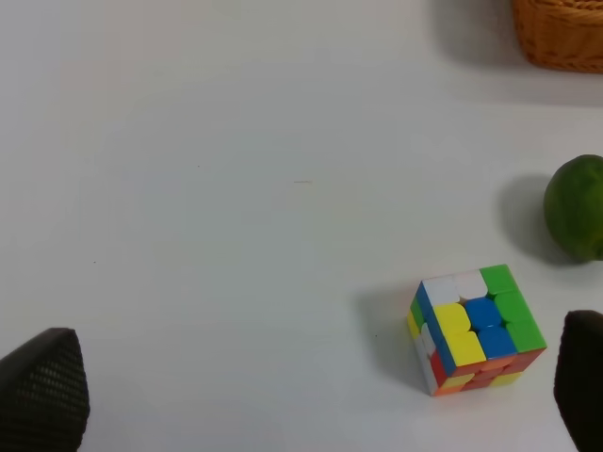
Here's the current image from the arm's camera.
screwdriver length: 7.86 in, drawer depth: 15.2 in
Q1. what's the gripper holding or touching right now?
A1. nothing

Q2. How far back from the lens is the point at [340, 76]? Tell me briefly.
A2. That's 44 centimetres.

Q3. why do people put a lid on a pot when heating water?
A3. it traps heat and steam so the water boils faster.

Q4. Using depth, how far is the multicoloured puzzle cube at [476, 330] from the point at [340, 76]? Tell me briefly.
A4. roughly 24 centimetres

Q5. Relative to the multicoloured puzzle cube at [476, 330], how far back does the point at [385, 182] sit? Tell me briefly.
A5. Around 12 centimetres, I think.

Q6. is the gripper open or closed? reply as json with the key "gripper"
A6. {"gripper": "open"}

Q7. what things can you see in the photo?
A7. a puzzle cube, a round green object, part of a woven basket, two black gripper fingers

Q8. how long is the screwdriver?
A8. 7.86 in

